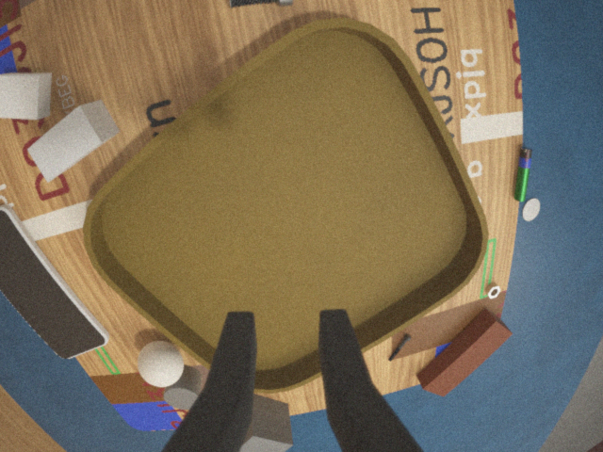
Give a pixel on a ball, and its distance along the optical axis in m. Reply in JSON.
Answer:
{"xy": [160, 363], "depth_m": 0.249}

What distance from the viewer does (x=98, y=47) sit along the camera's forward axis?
17.7 cm

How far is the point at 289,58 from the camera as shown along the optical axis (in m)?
0.196

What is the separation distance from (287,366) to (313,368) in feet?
0.091

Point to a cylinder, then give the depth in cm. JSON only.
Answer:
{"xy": [184, 389], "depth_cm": 27.0}

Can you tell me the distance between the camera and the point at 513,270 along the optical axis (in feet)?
0.981

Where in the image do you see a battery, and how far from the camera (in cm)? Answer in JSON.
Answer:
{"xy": [523, 173], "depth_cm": 24.3}

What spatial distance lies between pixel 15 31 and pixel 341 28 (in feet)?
0.715

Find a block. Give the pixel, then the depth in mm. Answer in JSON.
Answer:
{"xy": [73, 138], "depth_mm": 170}

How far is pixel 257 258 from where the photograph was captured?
0.252 meters

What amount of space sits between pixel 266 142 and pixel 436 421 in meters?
0.416

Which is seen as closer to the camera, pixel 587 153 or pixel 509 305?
pixel 587 153

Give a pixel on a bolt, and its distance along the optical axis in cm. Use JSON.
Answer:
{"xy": [400, 346], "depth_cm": 31.0}

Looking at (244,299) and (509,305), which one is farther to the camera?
(509,305)

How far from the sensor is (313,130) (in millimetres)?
217

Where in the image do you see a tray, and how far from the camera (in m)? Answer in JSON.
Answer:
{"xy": [294, 204], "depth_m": 0.238}

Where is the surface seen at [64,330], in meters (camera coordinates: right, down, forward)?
(-0.209, 0.093, 0.255)

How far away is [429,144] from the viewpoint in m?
0.230

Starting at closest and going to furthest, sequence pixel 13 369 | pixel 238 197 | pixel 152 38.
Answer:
pixel 152 38 < pixel 238 197 < pixel 13 369

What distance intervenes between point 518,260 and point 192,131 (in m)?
0.303

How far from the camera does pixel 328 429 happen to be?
0.370 meters

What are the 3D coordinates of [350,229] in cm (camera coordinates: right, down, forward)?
(3.5, 0.2, 25.1)

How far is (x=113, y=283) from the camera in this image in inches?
8.73
